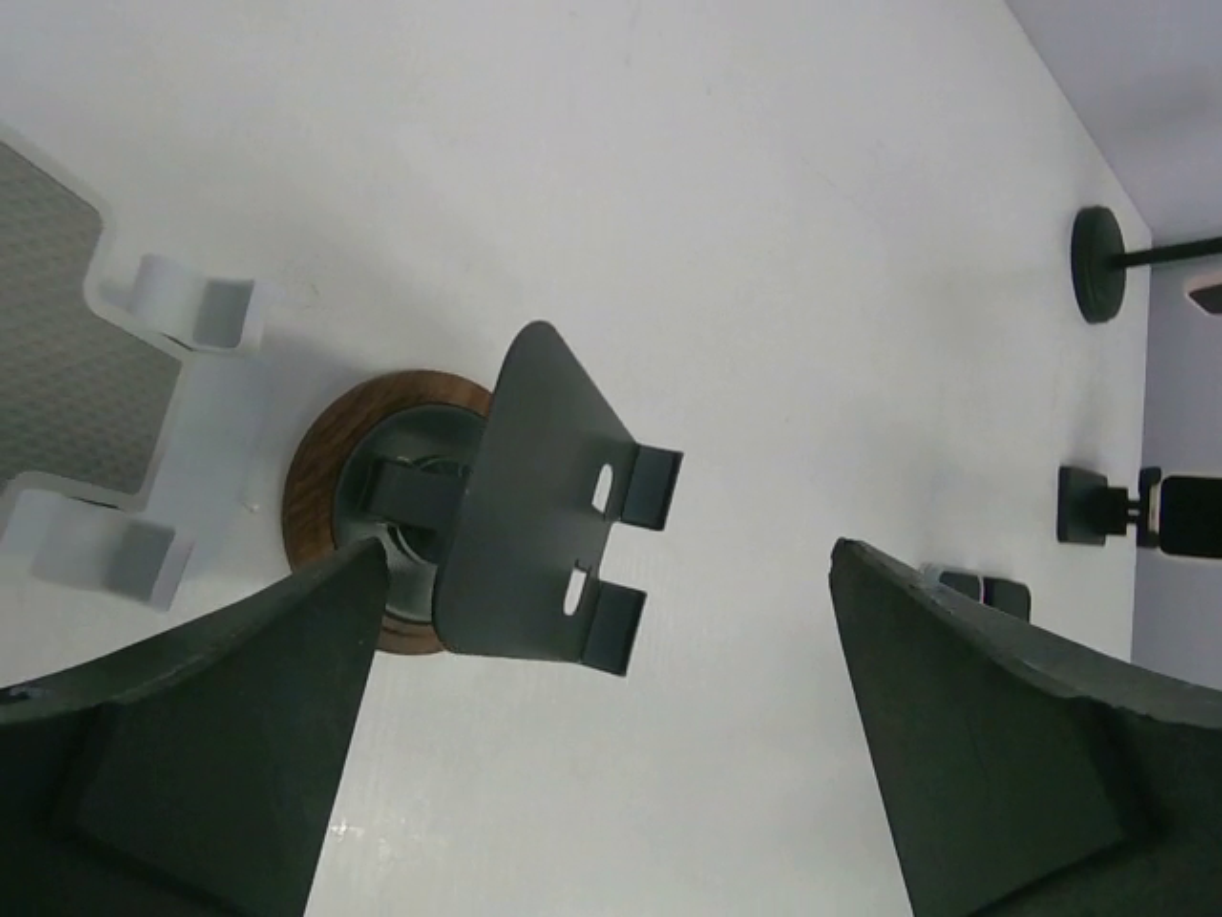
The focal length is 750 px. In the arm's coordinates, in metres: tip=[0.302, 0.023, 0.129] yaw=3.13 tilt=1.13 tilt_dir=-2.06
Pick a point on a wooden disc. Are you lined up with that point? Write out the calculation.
Wooden disc: pixel (312, 482)
Spot straight below the gripper: (538, 551)
Offset right in the image ≈ -0.014 m
Offset up in the image ≈ 0.017 m
Image right, in the arm's axes = (cos(yaw), sin(yaw)) = (cos(3.13), sin(3.13)) = (-1.000, 0.012)
Image up, in the arm's axes = (-sin(yaw), cos(yaw)) = (-0.012, -1.000)
Move = offset right · image right + offset up · image up = -0.014 · (-1.000, 0.012) + 0.017 · (-0.012, -1.000) = (0.014, -0.017) m
New position = tip + move = (0.302, 0.023) + (0.014, -0.017) = (0.316, 0.006) m
Length of the move = √(0.014² + (-0.017)²) = 0.022 m
Lined up (within 0.02 m)? 0.022 ≥ 0.02, so no
